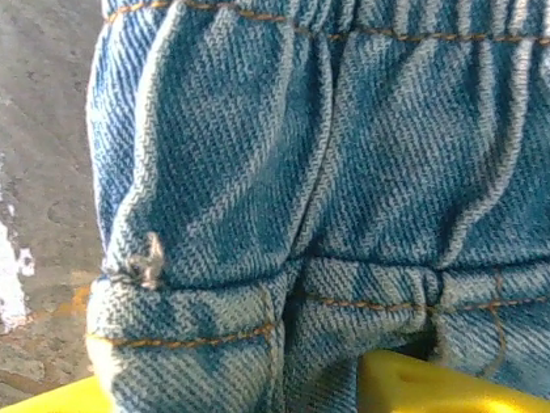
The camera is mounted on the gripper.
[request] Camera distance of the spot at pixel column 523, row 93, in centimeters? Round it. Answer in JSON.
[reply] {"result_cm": 10}
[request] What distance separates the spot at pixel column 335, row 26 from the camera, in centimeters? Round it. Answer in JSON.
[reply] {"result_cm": 9}
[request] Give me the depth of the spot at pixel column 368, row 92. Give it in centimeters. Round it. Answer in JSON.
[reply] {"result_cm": 9}
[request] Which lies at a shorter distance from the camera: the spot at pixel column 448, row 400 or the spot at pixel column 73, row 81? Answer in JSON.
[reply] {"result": "spot at pixel column 448, row 400"}
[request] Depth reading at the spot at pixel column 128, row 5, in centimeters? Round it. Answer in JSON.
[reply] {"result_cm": 7}
